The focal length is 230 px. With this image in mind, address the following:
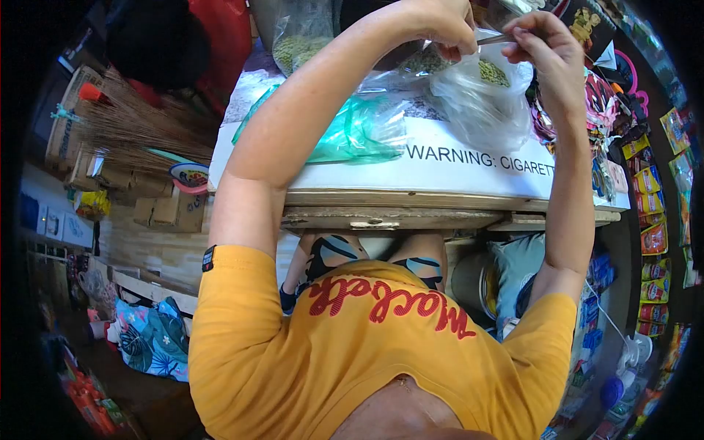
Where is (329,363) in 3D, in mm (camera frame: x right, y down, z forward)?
(-29, 120, 157)

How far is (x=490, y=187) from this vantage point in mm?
279

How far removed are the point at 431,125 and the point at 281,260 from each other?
35.46 inches

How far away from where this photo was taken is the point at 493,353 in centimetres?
18.8

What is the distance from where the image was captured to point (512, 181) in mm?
282

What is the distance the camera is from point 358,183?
0.272 metres

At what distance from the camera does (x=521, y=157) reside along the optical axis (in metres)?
0.292

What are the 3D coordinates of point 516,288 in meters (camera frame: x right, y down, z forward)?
(0.440, 0.203, 0.520)

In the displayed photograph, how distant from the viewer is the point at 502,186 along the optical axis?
280mm

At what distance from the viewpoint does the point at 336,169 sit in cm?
27.1

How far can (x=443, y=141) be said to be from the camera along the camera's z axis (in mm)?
287

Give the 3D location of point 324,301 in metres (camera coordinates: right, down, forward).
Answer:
(-0.047, 0.098, 0.250)

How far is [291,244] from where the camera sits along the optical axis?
1011 millimetres

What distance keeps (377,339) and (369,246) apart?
2.680 ft
